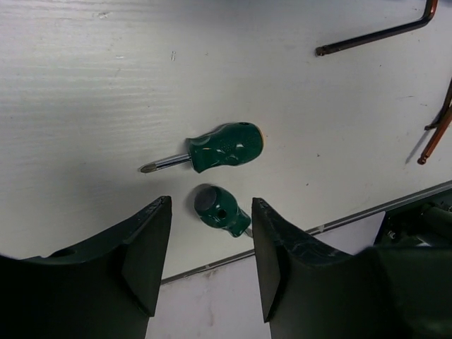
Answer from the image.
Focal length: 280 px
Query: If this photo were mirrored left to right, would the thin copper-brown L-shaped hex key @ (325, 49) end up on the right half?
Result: no
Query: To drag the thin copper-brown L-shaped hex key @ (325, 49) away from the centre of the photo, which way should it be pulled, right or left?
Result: right
